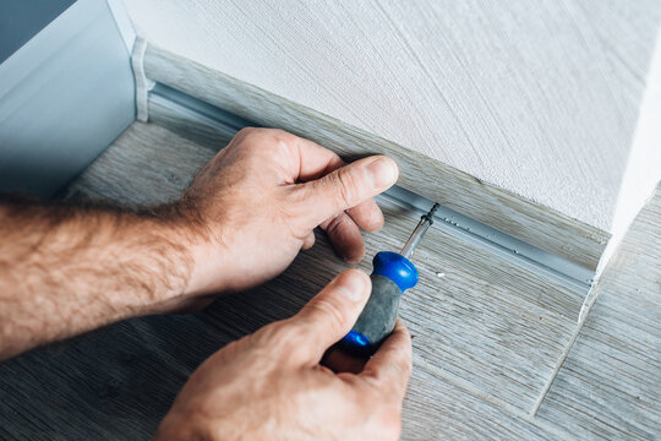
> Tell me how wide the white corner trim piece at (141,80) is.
0.014 metres
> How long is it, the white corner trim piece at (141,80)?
0.076 metres
